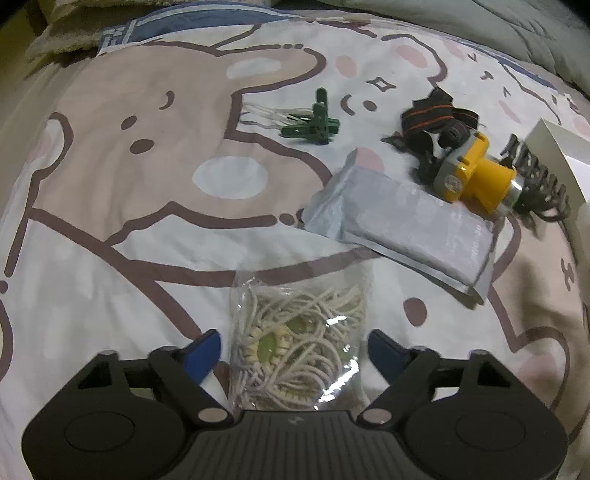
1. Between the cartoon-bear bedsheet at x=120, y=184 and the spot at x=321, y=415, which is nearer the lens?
the spot at x=321, y=415
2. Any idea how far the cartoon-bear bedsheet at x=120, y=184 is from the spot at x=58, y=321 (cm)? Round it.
approximately 12cm
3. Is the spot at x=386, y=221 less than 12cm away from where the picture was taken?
no
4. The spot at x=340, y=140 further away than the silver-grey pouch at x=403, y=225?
yes
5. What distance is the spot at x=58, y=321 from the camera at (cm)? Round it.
approximately 14cm
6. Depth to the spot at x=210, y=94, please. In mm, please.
approximately 269mm
